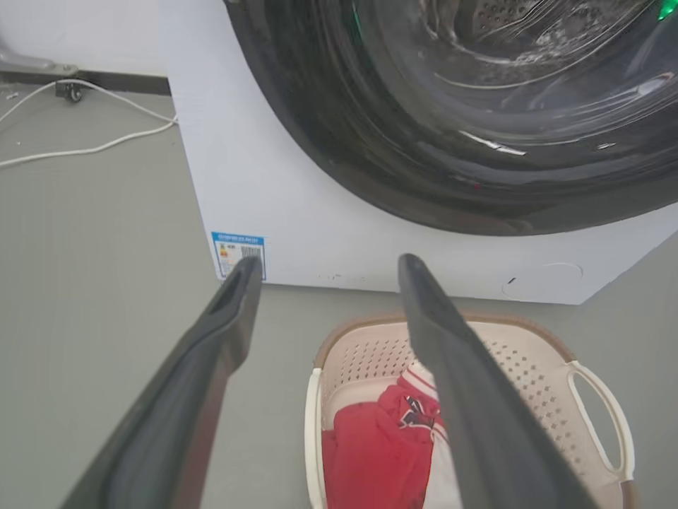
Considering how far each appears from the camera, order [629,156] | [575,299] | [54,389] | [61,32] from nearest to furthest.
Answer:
[629,156] → [54,389] → [575,299] → [61,32]

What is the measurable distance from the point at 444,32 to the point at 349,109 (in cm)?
10.6

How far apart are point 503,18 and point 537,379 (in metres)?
0.401

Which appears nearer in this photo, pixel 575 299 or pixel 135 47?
pixel 575 299

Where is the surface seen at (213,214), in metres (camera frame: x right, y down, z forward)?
(-0.155, -0.050, 0.428)

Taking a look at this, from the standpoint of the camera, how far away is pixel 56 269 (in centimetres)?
57.2

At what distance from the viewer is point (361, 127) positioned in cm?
29.4

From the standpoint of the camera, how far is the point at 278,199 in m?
0.403

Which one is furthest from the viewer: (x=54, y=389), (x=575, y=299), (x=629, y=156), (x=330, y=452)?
(x=575, y=299)

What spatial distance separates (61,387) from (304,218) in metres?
0.405

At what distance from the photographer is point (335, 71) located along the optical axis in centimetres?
25.8

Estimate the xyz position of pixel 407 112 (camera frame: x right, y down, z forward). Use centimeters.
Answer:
(5.8, -12.2, 29.4)

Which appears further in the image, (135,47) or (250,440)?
(135,47)

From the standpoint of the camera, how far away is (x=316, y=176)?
1.220 feet

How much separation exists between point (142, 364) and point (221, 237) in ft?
0.719

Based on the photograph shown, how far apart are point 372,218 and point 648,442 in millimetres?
523

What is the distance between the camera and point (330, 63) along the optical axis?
0.254 meters

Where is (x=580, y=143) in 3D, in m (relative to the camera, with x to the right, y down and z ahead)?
(0.223, -0.102, 0.311)

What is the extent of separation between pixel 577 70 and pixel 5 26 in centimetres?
122.7

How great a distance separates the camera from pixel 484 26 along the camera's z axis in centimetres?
28.9

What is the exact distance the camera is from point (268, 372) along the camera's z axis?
499 mm

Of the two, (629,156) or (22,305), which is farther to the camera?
(22,305)

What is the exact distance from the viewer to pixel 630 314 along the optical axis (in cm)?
62.9
